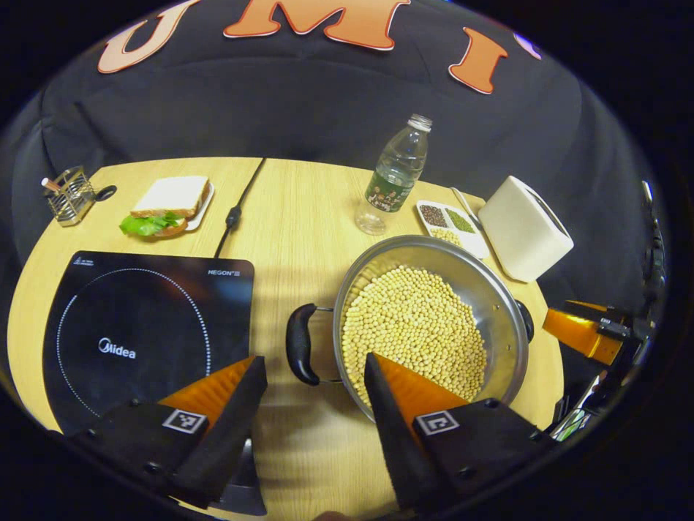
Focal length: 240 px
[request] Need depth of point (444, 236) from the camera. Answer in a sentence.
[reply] By my estimate, point (444, 236) is 0.41 meters from the camera.
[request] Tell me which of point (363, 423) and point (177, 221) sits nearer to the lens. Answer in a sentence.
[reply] In this photo, of point (363, 423) and point (177, 221), the one closer to the camera is point (363, 423).
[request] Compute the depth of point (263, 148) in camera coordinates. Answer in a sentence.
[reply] In this image, the depth of point (263, 148) is roughly 0.46 meters.
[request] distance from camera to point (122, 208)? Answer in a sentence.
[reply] The distance between the lens and point (122, 208) is 0.25 meters.
